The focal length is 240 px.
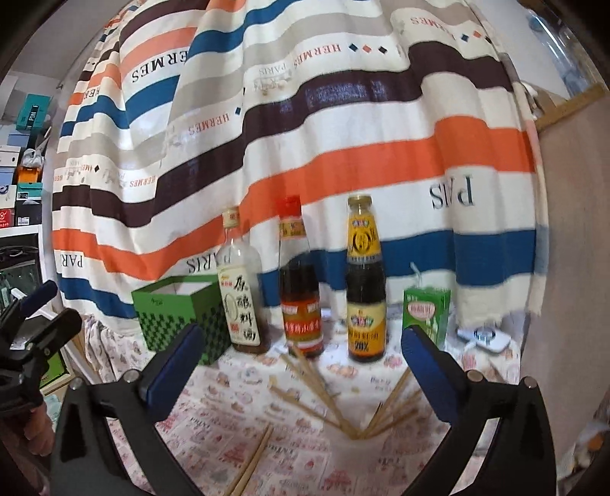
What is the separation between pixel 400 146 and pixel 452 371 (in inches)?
12.37

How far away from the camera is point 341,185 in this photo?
1.021 ft

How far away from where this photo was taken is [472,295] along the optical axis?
0.221 m

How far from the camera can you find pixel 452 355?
279 millimetres

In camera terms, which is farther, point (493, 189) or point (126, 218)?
point (126, 218)

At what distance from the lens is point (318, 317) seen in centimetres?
35.2

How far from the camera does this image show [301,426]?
1.133ft

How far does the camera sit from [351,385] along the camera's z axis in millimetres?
308

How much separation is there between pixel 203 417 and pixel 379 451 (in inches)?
13.54

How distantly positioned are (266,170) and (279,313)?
236 mm

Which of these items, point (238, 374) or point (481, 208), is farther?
point (238, 374)

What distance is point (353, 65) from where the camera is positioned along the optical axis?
25.8 centimetres

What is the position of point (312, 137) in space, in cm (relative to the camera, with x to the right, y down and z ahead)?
(1.4, -17.7, 31.0)

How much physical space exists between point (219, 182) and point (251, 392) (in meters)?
0.387

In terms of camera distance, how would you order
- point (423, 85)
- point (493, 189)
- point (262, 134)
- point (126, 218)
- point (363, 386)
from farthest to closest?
point (126, 218) > point (262, 134) > point (363, 386) > point (423, 85) > point (493, 189)

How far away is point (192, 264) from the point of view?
0.479 meters

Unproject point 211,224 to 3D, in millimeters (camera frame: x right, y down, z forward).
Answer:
(-179, -64, 430)

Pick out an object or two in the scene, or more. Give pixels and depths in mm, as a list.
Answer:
- scattered chopsticks (326, 402): 273 mm
- green box (178, 316): 332 mm
